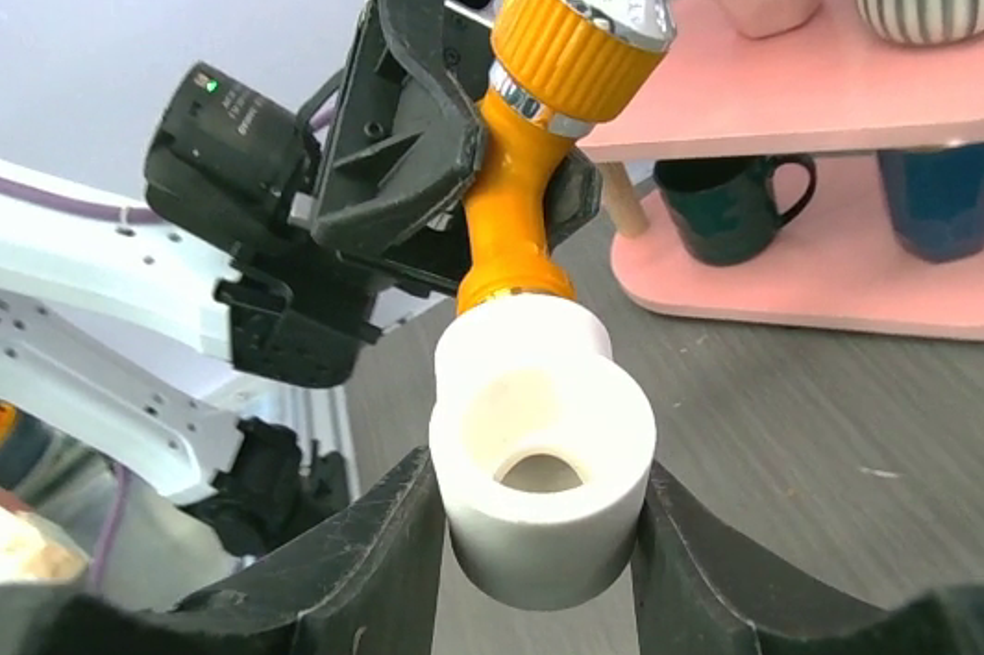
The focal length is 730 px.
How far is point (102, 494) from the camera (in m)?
0.833
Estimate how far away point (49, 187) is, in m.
0.352
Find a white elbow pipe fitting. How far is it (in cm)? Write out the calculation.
Pixel: (541, 430)
Opposite edges: (542, 295), (542, 609)
Size in pixels = 609 - 295 = 314 px
True size ~ 5.8 cm
Distance from the camera = focal length * true size / size in pixels = 730 * 5.8 / 314 = 13.5 cm
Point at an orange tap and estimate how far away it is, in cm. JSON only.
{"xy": [581, 34], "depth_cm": 15.3}
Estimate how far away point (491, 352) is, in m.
0.131
